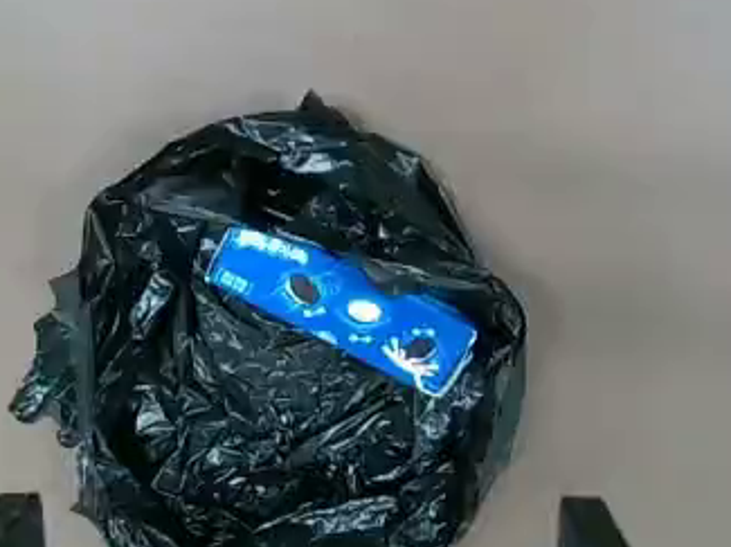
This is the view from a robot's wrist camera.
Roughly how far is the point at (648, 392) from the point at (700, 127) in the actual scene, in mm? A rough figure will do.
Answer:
197
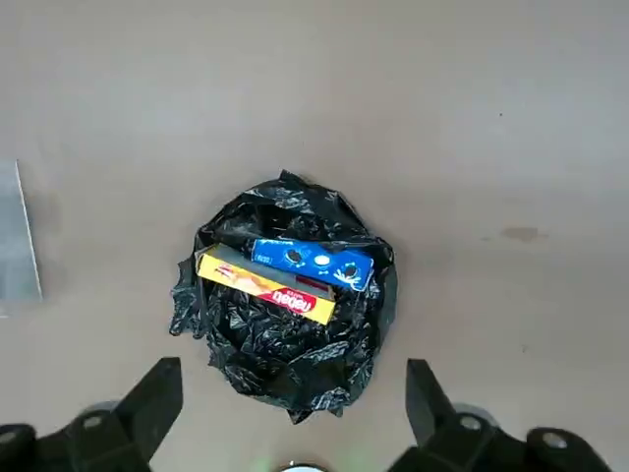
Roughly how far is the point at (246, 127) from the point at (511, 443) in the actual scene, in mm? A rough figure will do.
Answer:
552
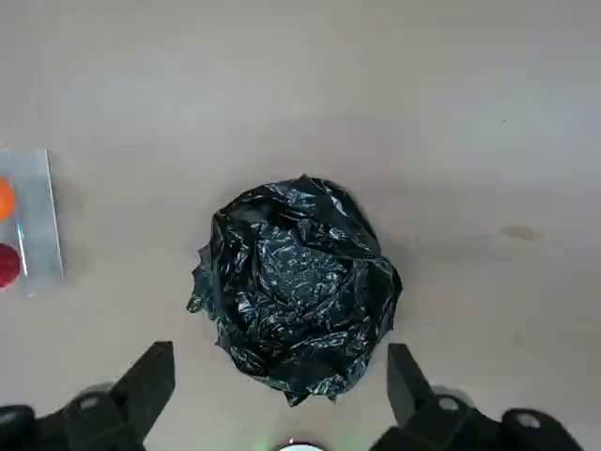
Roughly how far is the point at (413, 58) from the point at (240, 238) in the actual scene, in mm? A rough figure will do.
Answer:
394
